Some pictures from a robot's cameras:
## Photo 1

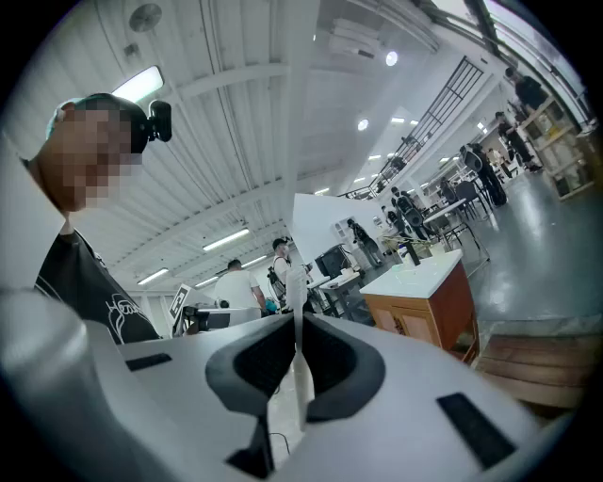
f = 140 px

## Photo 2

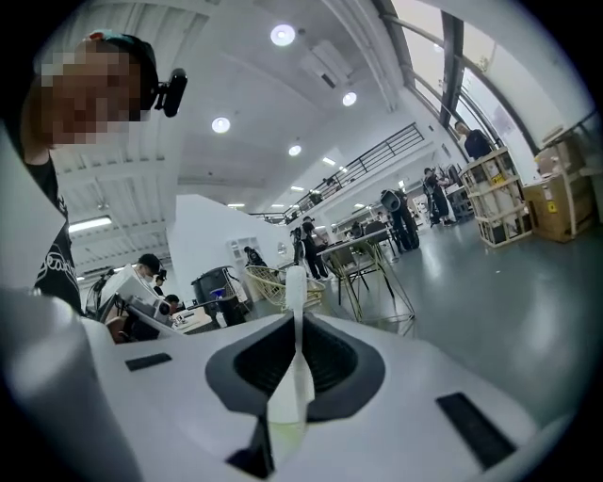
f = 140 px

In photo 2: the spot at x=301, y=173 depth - 7.30 m.
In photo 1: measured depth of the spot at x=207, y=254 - 3.76 m.
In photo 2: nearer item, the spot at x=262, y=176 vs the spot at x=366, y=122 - The spot at x=366, y=122.
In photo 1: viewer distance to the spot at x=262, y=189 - 2.45 m.
